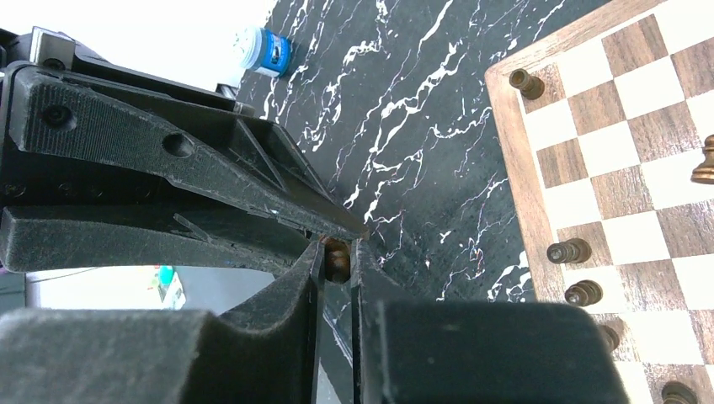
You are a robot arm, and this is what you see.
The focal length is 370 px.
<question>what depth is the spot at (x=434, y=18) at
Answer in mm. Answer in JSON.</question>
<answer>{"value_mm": 379}</answer>
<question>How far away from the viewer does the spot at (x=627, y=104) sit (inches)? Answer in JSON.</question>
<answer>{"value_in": 9.4}</answer>
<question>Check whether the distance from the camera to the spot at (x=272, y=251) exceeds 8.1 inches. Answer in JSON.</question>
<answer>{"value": false}</answer>
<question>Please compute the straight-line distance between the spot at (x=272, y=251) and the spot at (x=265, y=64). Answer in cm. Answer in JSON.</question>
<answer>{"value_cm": 47.7}</answer>
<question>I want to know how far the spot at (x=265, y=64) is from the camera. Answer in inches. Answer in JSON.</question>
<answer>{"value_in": 21.7}</answer>
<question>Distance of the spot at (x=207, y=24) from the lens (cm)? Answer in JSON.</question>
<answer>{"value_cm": 62.8}</answer>
